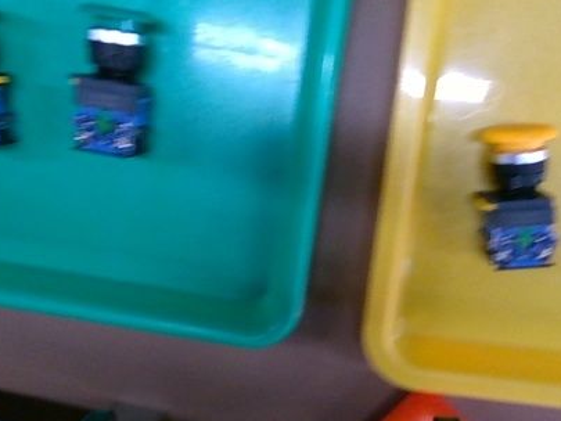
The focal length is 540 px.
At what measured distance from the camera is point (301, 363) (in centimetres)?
34.5

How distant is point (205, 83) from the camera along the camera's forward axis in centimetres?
31.8

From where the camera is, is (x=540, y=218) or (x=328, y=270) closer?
(x=540, y=218)

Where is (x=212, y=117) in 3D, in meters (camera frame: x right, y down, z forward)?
(-0.039, -0.055, 0.322)

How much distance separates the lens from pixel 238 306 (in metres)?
0.337

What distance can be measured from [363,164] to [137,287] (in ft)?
0.528

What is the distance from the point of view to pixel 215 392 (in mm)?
355

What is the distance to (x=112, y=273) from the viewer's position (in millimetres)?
346

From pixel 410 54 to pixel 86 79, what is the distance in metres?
0.174

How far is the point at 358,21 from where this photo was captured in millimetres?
302

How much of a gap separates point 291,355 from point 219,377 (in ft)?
0.166

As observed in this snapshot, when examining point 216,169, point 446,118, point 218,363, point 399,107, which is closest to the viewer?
point 399,107

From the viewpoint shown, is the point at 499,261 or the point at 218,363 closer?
the point at 499,261

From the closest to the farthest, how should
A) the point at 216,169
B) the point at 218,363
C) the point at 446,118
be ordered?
the point at 446,118
the point at 216,169
the point at 218,363

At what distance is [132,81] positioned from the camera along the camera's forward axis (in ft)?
1.006

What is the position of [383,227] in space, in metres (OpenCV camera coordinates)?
(0.057, 0.010, 0.296)

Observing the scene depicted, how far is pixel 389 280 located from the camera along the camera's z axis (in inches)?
11.97

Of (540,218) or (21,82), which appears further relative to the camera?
(21,82)

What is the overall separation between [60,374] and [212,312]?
120mm

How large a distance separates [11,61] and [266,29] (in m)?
0.153

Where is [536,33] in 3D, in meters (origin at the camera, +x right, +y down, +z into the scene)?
(0.142, -0.098, 0.292)

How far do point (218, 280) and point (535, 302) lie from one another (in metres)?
0.199

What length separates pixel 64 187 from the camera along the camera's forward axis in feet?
1.114
